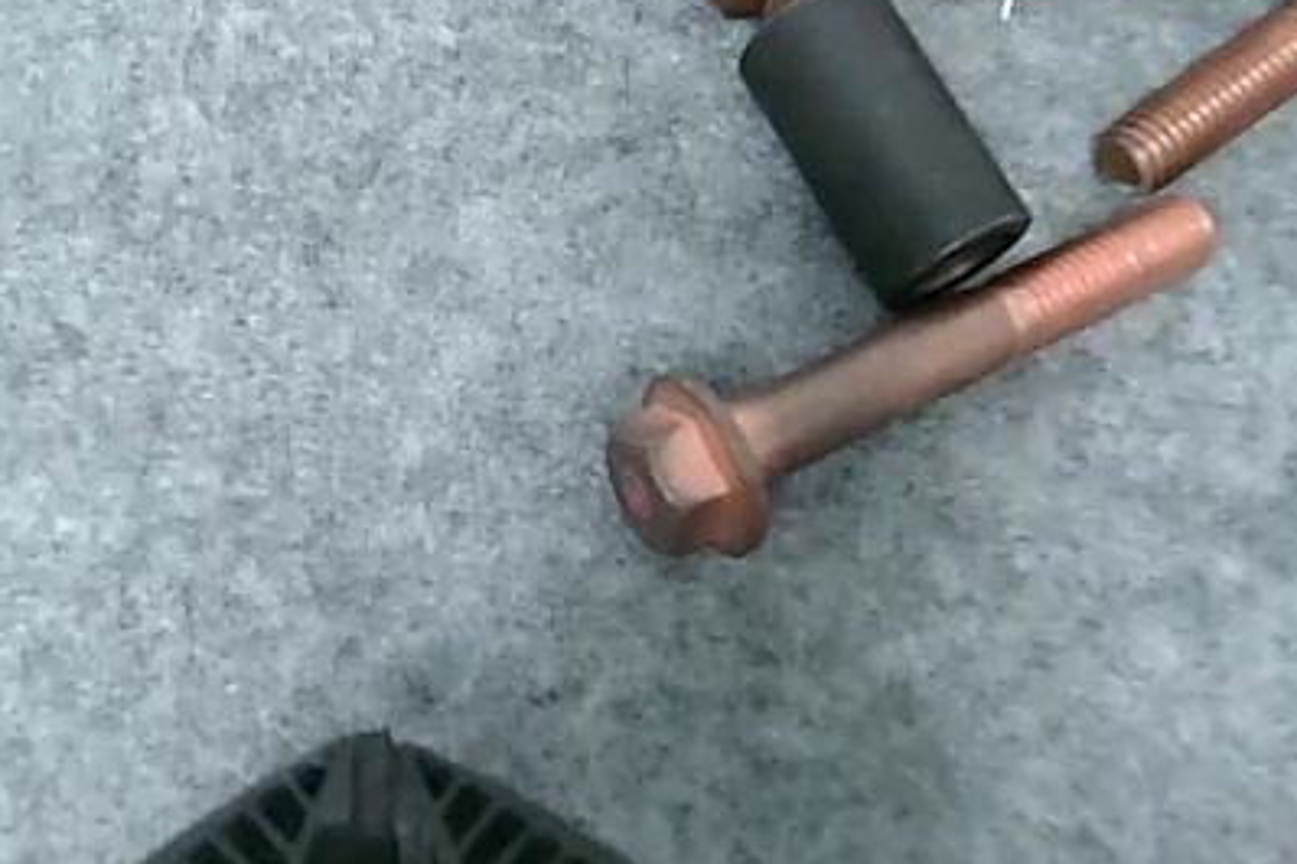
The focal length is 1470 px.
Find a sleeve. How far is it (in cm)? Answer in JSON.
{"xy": [888, 135], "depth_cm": 15.9}
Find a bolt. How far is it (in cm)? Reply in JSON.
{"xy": [910, 366], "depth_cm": 15.7}
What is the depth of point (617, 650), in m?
0.158
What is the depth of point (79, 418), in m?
0.164
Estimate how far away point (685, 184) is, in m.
0.173
